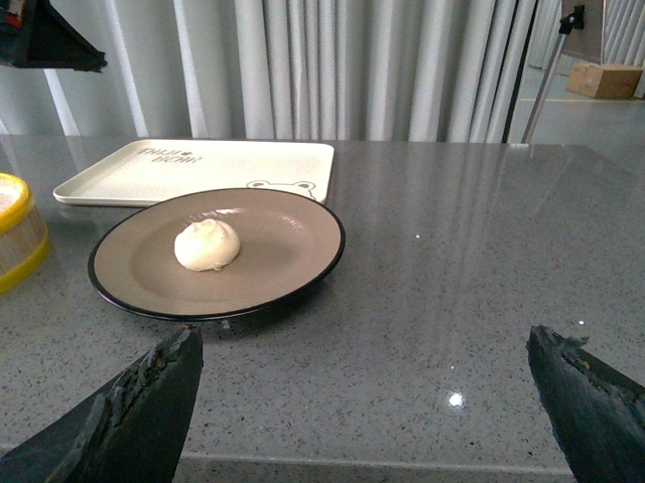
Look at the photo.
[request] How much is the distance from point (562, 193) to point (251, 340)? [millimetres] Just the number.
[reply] 509
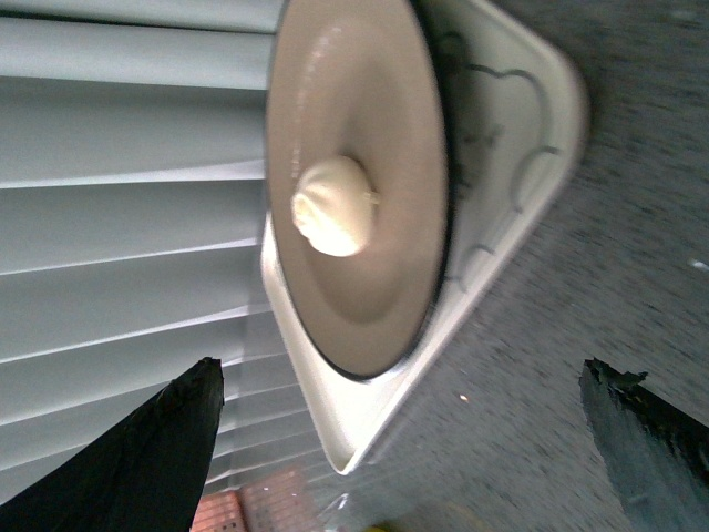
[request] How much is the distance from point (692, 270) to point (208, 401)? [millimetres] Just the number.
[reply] 136
